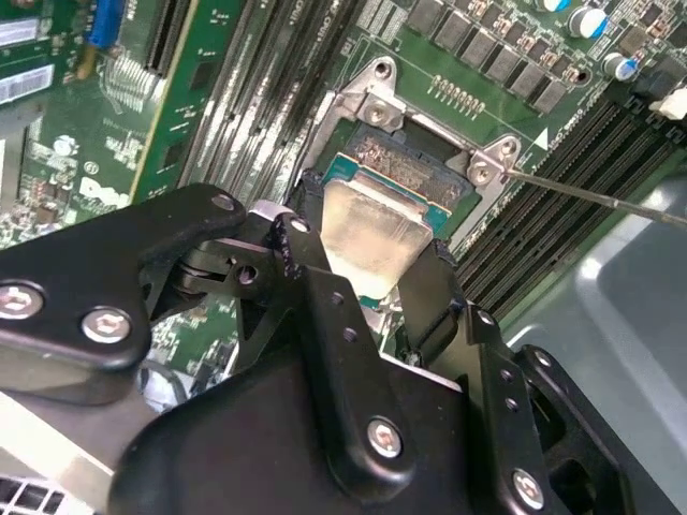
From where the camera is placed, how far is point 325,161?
16.3 cm

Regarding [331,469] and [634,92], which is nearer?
[331,469]

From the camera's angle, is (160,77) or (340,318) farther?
(160,77)

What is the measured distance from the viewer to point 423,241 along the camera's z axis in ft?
0.490

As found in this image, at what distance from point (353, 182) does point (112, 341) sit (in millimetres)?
95

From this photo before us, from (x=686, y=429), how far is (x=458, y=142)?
11.5cm

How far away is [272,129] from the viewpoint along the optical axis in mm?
157

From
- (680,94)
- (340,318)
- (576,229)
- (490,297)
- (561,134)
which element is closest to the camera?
(340,318)

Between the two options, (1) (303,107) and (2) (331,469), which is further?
(1) (303,107)

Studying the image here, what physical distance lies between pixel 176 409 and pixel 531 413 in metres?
0.068

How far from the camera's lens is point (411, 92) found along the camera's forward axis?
15.0 cm

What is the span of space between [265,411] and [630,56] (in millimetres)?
160

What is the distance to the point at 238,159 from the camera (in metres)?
0.163

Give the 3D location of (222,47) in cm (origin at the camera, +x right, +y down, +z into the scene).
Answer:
(-3.8, -6.7, 13.6)

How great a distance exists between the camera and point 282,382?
0.230ft

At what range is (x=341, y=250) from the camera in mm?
152

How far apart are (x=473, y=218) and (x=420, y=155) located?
0.038 meters

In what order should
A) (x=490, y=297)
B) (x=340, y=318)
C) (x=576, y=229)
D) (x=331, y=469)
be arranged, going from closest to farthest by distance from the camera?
1. (x=331, y=469)
2. (x=340, y=318)
3. (x=576, y=229)
4. (x=490, y=297)

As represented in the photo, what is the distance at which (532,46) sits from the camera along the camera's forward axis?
140 mm

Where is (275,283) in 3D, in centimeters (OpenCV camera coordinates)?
(-1.6, 0.7, 10.3)

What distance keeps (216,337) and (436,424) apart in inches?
6.48

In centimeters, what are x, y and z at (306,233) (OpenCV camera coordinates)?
(-0.9, -0.6, 11.1)

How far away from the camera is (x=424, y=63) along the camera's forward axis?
144 millimetres
